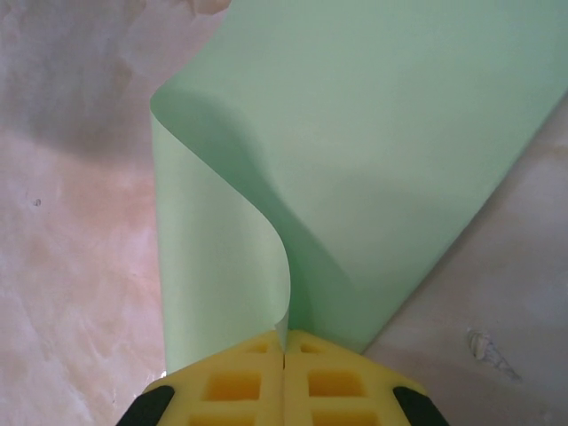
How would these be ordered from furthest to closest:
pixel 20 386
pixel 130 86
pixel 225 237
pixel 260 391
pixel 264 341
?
pixel 20 386
pixel 130 86
pixel 225 237
pixel 264 341
pixel 260 391

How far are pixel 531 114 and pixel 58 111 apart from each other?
172 mm

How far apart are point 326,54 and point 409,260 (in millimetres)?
59

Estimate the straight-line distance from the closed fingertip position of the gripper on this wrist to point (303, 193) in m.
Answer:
0.04

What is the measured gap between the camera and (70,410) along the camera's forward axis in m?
0.14

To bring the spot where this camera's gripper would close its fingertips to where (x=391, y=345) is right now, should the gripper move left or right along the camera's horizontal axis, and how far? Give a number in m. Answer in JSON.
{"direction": "right", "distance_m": 0.025}

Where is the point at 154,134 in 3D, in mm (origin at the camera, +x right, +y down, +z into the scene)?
(-46, -29, 123)

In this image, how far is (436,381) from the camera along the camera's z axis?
0.08m

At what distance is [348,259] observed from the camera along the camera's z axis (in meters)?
0.09

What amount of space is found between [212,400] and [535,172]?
8.0 centimetres

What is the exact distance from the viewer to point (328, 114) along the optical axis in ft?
0.30

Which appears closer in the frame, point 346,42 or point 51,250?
point 346,42

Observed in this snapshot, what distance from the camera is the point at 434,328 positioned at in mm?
79

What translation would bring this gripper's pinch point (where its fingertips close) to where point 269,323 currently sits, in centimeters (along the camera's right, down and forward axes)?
(-0.5, -0.5, 0.5)

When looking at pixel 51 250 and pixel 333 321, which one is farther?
pixel 51 250

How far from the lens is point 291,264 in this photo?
9.6cm

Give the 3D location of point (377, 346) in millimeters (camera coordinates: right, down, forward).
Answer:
(23, 32, 85)

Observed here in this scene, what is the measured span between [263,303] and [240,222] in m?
0.02

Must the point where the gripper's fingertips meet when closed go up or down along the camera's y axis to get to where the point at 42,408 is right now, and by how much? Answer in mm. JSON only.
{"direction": "down", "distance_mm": 45}

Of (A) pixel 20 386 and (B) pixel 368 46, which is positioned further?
(A) pixel 20 386

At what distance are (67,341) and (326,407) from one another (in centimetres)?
12.6

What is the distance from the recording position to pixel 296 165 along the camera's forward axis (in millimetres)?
97

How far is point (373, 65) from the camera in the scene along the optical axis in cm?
8.8

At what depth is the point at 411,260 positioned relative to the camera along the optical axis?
82mm

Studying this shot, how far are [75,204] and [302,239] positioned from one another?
102 mm

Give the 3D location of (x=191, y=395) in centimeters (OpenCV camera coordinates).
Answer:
(-1.6, 3.1, 6.1)

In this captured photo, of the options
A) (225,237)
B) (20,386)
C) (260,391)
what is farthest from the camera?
(20,386)
